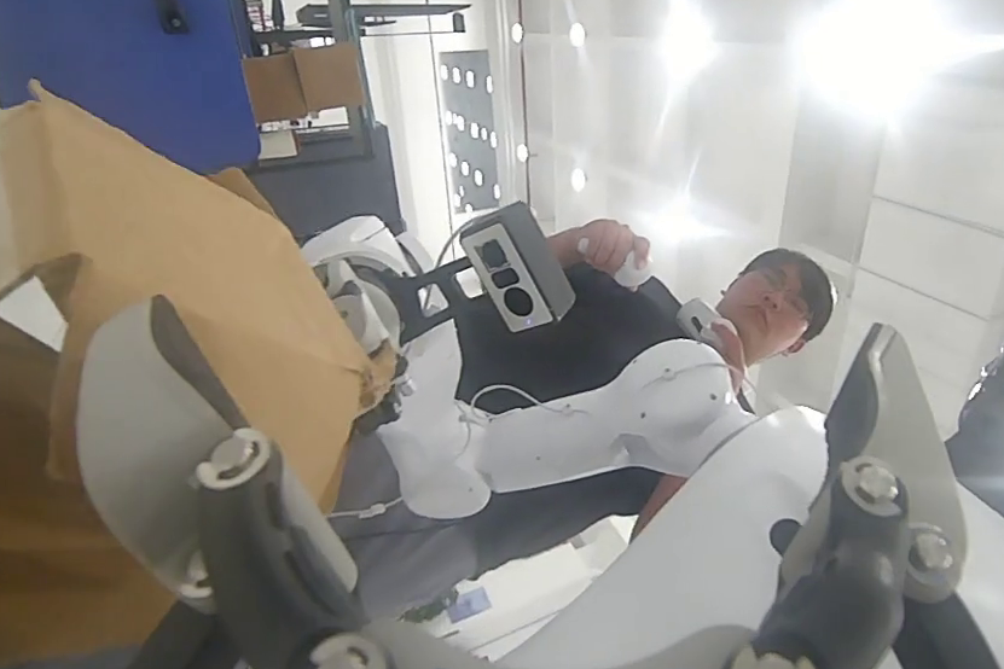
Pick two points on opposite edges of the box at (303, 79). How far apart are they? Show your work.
Physical size ≈ 8.2 cm
Edge pixels: (298, 48), (309, 112)
Size in the image = √((309 − 298)² + (112 − 48)²) = 65 px
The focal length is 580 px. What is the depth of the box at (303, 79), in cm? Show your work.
Depth = focal length × physical size / size in the image = 580 × 8.2 / 65 = 73.2 cm
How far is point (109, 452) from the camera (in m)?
0.08
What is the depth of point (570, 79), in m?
6.65
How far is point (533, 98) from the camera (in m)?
6.96
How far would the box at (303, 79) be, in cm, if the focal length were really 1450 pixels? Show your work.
Depth = focal length × physical size / size in the image = 1450 × 8.2 / 65 = 182.9 cm
